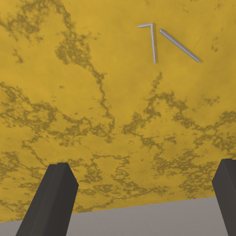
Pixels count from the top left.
(1) If we only count the gripper's forward direction, how far is the driver bit located at 178,45 from the fingertips, in centimetres?
Solution: 18.3 cm
(2) If we only count the gripper's forward direction, how far is the hex key located at 152,38 from the fingertips, in centimetres?
Solution: 18.3 cm
(3) Is the driver bit located at 178,45 within 3 cm of the gripper's line of approach?
Solution: no
